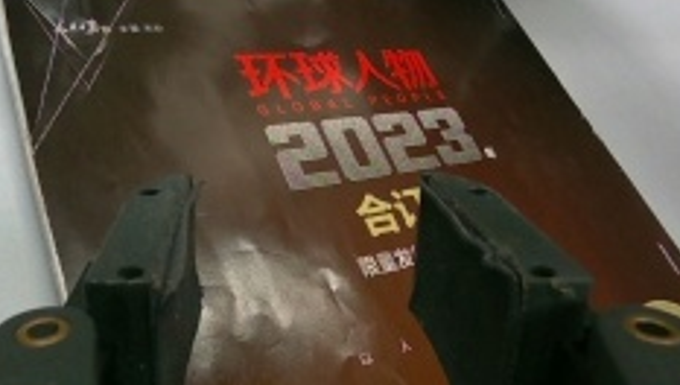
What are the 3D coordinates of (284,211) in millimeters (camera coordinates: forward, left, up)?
(170, 15, -5)

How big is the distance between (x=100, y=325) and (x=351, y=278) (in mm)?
104

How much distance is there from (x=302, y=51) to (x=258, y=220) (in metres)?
0.07

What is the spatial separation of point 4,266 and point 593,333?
117 mm

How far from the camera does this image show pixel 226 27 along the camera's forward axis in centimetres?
19.7

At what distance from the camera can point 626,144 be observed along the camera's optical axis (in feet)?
0.89

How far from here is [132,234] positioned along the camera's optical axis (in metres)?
0.08

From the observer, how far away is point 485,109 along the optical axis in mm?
236

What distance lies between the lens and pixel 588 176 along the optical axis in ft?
0.79

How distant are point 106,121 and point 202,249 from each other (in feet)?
0.14

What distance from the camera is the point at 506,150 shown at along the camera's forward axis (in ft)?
0.75

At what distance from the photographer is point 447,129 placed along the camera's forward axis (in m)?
0.22

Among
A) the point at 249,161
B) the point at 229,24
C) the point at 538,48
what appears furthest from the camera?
the point at 538,48

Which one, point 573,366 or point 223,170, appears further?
point 223,170

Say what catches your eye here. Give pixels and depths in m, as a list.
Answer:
- cover (325, 252): 0.169 m

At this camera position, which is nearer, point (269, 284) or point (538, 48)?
point (269, 284)

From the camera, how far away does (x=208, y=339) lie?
0.14 metres

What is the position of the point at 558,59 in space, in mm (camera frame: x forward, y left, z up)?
(285, -93, 57)
